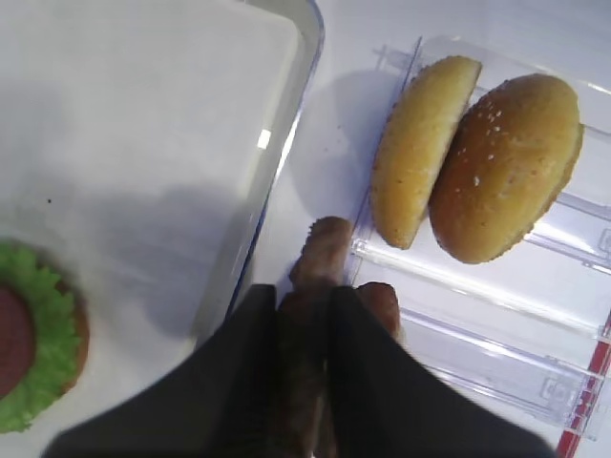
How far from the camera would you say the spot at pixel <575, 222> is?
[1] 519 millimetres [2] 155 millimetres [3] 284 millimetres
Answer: 3
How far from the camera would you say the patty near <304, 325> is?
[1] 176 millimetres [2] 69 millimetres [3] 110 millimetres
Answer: 3
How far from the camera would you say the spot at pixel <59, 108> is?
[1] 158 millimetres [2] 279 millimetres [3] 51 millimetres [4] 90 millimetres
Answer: 2
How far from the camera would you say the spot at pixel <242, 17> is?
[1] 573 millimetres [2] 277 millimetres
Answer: 2
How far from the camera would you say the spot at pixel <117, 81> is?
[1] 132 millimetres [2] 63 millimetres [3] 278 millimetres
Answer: 3
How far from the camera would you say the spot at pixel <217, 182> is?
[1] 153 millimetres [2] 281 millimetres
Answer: 2
